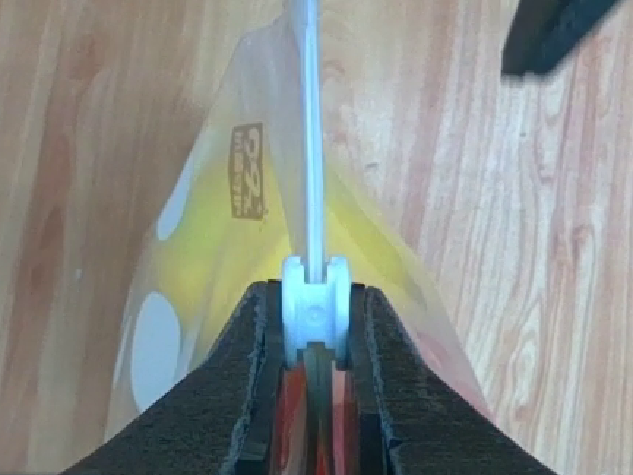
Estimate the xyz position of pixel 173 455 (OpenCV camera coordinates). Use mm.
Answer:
(-13, 19, 86)

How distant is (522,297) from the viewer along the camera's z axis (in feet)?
1.242

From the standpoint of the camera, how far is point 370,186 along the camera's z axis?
37.5 centimetres

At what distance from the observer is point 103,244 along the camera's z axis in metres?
0.363

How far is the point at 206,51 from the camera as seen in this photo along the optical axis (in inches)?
14.67

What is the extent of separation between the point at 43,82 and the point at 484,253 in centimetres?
18.5

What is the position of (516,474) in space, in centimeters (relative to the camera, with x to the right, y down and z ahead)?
(1.7, 2.0, 8.2)

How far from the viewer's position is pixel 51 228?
0.362m

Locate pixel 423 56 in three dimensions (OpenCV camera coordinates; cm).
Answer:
(4.3, -7.3, 38.2)

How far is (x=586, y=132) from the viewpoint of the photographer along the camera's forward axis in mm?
387

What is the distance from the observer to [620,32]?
39.1 centimetres

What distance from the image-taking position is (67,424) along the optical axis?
35.7 centimetres

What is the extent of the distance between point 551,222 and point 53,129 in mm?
200

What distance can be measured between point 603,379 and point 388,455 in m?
0.314

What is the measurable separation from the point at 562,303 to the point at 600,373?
3.2 cm

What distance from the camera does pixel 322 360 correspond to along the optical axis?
0.127 m

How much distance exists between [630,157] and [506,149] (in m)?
0.053
